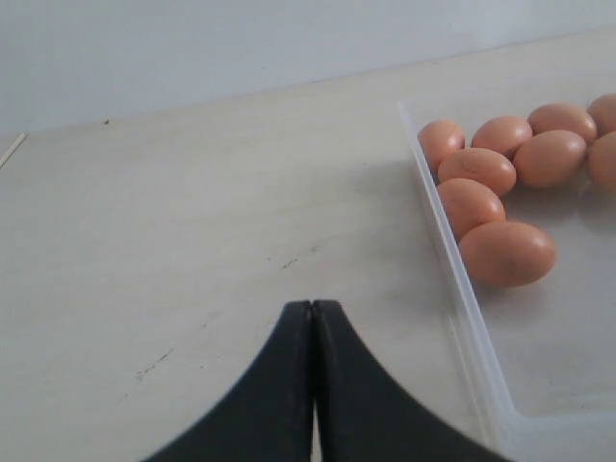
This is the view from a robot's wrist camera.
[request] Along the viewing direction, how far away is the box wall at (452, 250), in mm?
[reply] 292 mm
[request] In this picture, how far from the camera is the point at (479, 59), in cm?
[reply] 63.1 cm
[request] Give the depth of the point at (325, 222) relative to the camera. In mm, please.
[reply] 402 mm
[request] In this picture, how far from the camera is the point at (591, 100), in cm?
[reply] 44.3 cm
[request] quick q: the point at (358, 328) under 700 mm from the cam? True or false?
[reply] true
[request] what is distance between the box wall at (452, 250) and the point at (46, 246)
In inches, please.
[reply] 14.2 in
